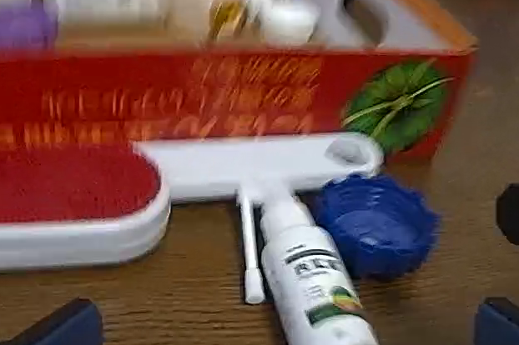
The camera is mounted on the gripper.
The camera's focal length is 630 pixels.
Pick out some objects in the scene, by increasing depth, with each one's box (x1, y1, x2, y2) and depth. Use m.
- white cotton swab: [238, 183, 265, 305]; 0.236 m
- blue round lid: [316, 176, 440, 279]; 0.258 m

